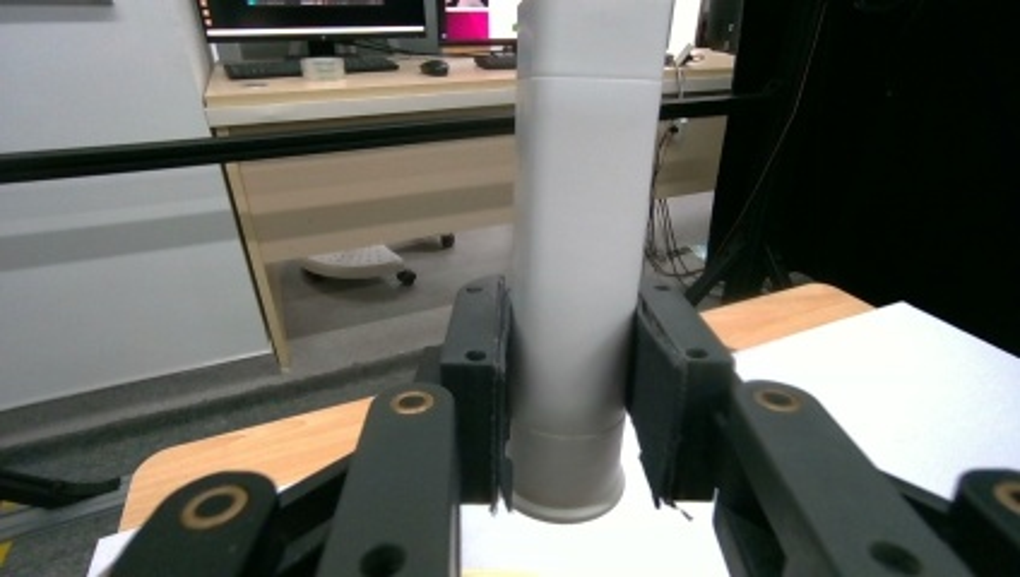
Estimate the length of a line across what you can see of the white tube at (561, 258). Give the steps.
True size ≈ 2.1 cm
Endpoints: (513, 256), (641, 262)
Size in the image = √((641 - 513)² + (262 - 256)²) = 128 px
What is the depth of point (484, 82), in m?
1.307
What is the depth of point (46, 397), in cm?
123.9
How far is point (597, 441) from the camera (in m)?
0.095
